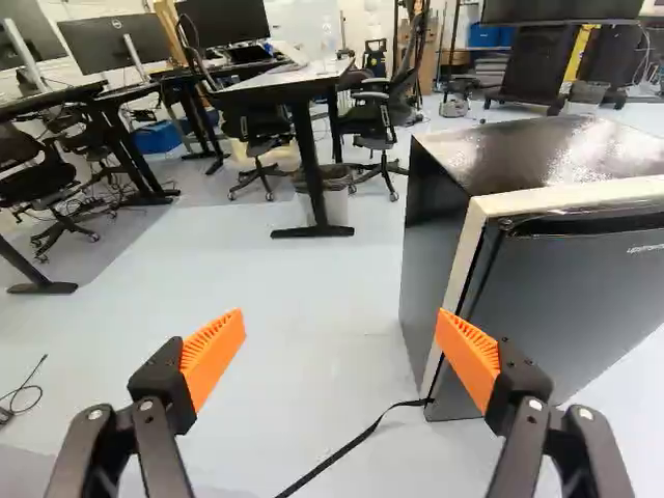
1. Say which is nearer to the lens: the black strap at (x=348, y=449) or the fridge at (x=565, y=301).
Closer: the fridge
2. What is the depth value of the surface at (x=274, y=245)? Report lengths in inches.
Looks like 64.1 in.
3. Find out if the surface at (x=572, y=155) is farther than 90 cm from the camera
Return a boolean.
False
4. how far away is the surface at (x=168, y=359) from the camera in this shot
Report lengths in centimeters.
It's about 12.5 cm away.
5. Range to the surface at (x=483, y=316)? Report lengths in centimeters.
Close to 42.8 cm.
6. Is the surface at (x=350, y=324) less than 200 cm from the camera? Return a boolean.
True
